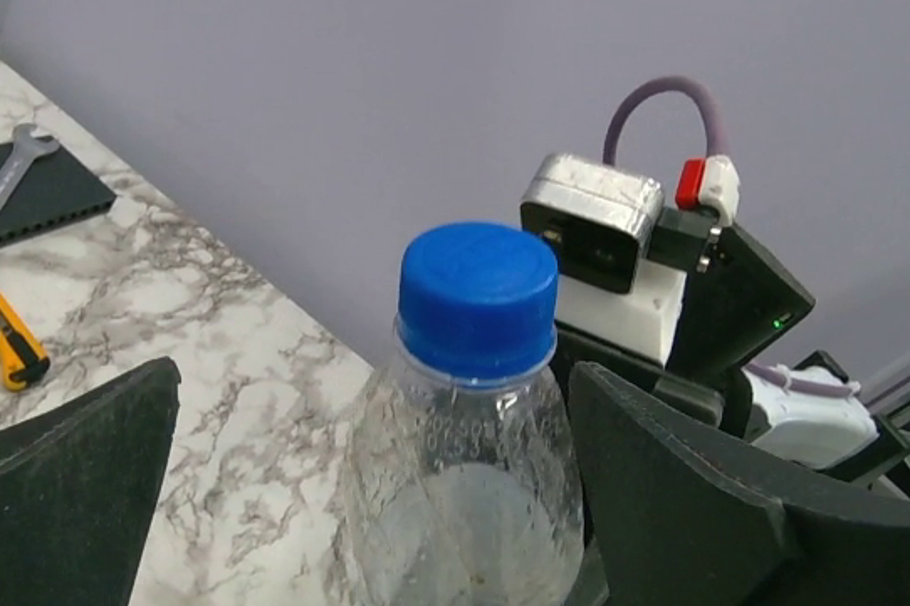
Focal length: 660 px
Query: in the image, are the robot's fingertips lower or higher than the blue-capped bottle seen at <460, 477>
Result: higher
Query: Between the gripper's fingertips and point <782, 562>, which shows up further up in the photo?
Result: the gripper's fingertips
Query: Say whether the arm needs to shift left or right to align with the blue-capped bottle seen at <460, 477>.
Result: right
